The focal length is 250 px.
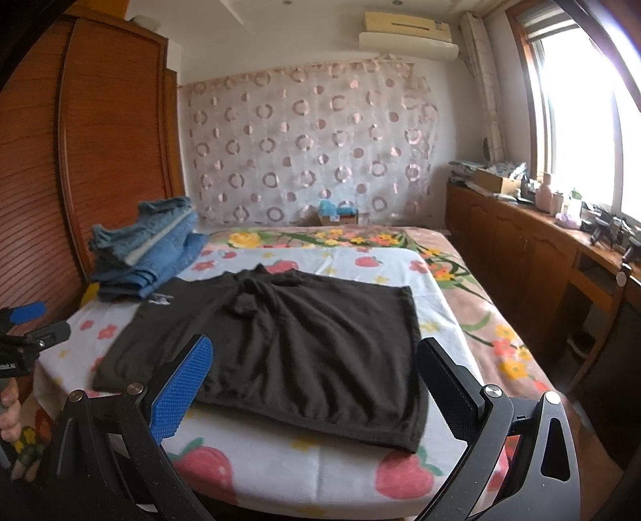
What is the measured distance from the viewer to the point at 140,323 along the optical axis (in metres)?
0.30

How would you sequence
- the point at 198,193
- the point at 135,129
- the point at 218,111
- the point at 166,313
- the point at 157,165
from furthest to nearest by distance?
1. the point at 198,193
2. the point at 218,111
3. the point at 157,165
4. the point at 135,129
5. the point at 166,313

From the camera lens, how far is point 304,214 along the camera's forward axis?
2.16 meters

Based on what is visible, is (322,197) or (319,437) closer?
(319,437)

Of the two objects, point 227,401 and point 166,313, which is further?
point 166,313

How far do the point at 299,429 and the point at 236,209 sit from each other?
2224 mm

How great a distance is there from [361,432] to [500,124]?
7.325 feet

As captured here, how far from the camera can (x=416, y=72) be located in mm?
1492

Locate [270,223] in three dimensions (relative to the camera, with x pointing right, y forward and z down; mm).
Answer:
(-396, 2217, -378)

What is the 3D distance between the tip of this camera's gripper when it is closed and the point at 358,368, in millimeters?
124

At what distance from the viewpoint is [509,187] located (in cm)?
119.9

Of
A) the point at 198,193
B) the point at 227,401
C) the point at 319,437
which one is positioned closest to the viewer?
the point at 319,437

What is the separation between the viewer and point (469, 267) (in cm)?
159.5

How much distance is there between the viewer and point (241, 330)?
293 mm

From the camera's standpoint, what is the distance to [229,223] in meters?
2.25

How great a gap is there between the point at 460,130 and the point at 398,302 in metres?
2.19

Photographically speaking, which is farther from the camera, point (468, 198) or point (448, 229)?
point (448, 229)

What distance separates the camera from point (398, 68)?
149.8cm

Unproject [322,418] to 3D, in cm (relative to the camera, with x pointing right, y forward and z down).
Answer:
(0.7, 17.6, 12.7)

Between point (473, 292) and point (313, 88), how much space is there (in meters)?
1.89

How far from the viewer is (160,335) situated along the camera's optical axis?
27.8 cm

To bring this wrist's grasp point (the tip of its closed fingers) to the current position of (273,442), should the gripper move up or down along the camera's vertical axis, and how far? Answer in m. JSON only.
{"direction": "down", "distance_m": 0.109}

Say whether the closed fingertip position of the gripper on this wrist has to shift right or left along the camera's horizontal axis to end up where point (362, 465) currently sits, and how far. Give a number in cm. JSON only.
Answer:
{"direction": "right", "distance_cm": 3.6}

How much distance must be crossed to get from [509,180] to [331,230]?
1.29m

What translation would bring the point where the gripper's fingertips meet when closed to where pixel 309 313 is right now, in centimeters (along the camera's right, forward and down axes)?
(-0.6, 18.4, 2.6)

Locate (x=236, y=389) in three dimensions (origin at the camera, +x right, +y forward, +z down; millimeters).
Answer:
(-71, 200, 115)

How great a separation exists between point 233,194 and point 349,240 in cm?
132.2
